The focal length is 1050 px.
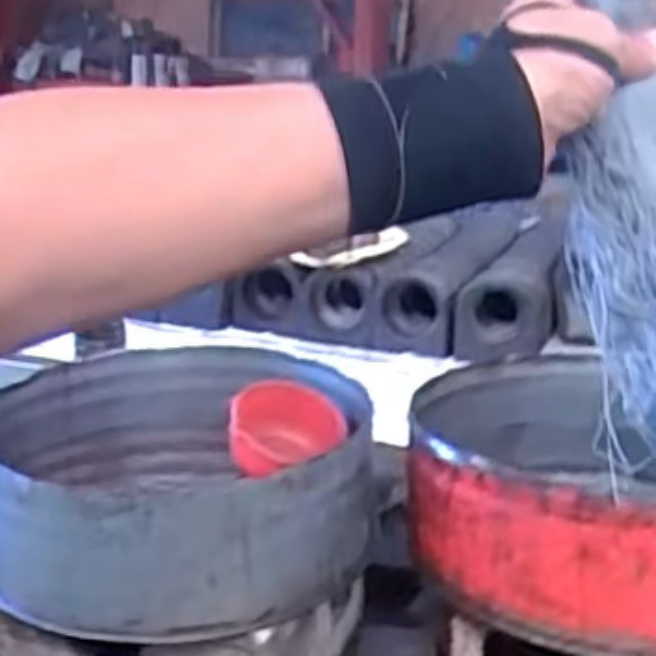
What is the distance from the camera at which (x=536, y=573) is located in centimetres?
123.6

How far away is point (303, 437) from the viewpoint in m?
1.657

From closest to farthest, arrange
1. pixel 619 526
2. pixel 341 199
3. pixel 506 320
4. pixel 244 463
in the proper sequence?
pixel 341 199
pixel 619 526
pixel 244 463
pixel 506 320

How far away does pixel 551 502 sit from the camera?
1210mm

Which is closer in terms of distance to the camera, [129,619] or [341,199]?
[341,199]

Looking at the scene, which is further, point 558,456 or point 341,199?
point 558,456

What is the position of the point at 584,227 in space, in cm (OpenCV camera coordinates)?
(11.1, -4.4, 45.9)

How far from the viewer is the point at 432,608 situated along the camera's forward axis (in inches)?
64.29

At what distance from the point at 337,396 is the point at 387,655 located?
414mm

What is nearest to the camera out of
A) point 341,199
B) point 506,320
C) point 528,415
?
point 341,199

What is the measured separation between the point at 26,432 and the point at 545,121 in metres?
1.463

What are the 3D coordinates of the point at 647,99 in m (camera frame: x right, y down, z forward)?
(0.138, -0.099, 0.456)

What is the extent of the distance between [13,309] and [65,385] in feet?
4.689

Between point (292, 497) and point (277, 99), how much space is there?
0.950m

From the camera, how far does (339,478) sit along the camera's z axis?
1.370 m

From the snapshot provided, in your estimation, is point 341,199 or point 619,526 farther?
point 619,526

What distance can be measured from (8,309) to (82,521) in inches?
37.49

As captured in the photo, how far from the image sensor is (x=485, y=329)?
9.589 feet

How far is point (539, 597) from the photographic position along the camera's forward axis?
1.236 m

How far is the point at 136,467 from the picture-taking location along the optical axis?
1.761 meters

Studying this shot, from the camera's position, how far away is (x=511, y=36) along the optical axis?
432 mm

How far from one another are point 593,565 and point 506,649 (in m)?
0.344

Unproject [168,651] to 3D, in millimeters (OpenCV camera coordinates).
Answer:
(-198, 399, 1319)
